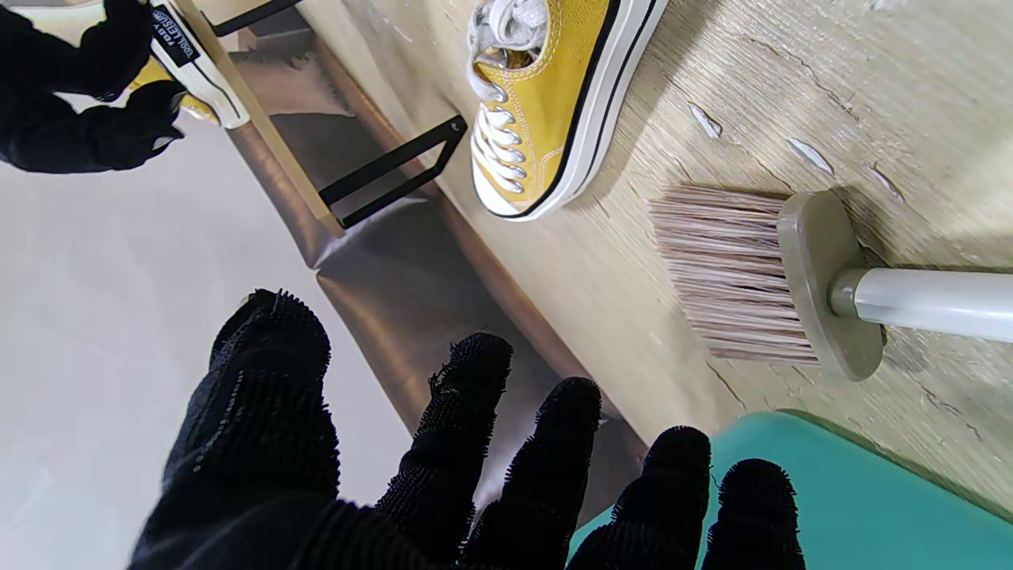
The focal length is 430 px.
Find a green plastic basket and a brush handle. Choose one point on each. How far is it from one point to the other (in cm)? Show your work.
Green plastic basket: at (870, 492), depth ≈ 17.5 cm
Brush handle: at (933, 304), depth ≈ 11.8 cm
Offset in the image plane ≈ 8.4 cm
Depth offset = 17.5 - 11.8 = 5.7 cm
Total distance = √(offset in the image plane² + depth offset²) = √(8.4² + 5.7²) = 10.2 cm
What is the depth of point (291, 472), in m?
0.062
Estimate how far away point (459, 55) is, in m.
0.336
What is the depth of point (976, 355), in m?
0.135
